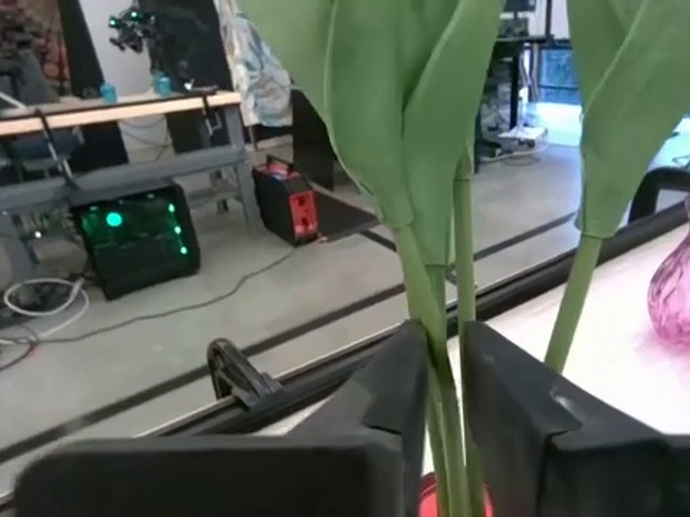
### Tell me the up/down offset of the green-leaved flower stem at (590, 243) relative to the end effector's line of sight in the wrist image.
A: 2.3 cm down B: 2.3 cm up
B

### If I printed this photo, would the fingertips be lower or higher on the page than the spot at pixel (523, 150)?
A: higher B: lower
B

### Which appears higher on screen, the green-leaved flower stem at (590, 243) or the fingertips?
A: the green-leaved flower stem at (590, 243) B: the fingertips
A

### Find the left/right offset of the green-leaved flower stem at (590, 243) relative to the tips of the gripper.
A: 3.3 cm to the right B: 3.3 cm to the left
A

